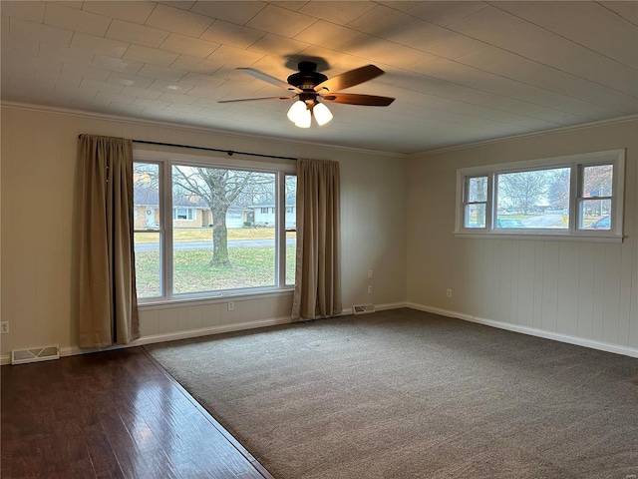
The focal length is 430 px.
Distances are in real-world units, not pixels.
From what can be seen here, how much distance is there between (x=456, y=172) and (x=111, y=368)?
4.90 meters

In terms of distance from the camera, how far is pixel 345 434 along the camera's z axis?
274 cm

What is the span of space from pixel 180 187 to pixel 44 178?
1349mm

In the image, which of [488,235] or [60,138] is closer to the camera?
[60,138]

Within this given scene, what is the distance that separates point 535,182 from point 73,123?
5208 millimetres

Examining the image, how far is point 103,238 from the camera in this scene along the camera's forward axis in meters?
4.30

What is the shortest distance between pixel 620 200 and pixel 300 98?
3.59 metres

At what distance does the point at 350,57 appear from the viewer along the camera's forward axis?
2.77 m

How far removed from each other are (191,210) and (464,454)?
3837 mm

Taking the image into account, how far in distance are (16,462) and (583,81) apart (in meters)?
4.48

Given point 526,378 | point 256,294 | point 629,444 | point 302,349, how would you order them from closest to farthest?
point 629,444 → point 526,378 → point 302,349 → point 256,294

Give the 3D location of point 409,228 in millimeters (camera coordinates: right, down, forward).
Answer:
(1449, -184, 6891)

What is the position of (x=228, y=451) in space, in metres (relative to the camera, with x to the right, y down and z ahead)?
(-0.53, 1.25, 2.52)

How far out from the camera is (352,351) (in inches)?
176

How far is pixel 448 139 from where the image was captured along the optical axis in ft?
18.1

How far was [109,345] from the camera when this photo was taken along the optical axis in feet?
14.6

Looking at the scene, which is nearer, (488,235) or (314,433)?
(314,433)

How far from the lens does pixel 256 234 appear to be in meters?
5.58

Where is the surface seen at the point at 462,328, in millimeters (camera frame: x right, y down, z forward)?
(1821, 1136, 5461)

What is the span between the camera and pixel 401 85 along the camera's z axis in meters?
3.35

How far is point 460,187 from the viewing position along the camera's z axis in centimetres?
605

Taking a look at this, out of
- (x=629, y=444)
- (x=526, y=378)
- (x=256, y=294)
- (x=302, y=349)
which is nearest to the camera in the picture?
(x=629, y=444)

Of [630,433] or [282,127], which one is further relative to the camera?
[282,127]
